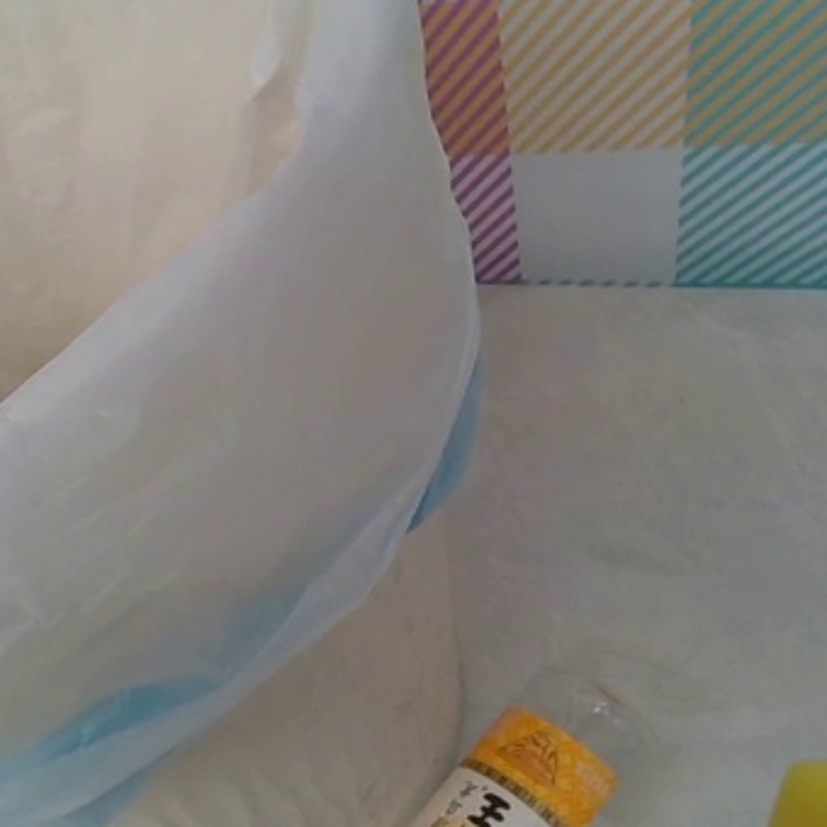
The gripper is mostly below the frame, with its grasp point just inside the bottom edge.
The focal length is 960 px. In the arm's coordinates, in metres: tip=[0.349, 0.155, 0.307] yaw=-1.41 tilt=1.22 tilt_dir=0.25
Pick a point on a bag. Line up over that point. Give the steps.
Bag: pixel (115, 504)
Where the gripper would land: below the picture
Error right in the picture: about -0.028 m
Error up in the picture: about 0.053 m
Picture right, in the arm's axes = (cos(yaw), sin(yaw)) = (cos(-1.41), sin(-1.41)) = (0.160, -0.987)
Picture up, in the arm's axes = (-sin(yaw), cos(yaw)) = (0.987, 0.160)
Move = error right * picture right + error up * picture up = -0.028 * (0.160, -0.987) + 0.053 * (0.987, 0.160) = (0.048, 0.036) m
Target = tip + move = (0.349, 0.155) + (0.048, 0.036) = (0.397, 0.191) m
Length of the move = sqrt(0.048^2 + 0.036^2) = 0.060 m
Lined up before moving (within 0.02 m)? 0.060 >= 0.02, so no
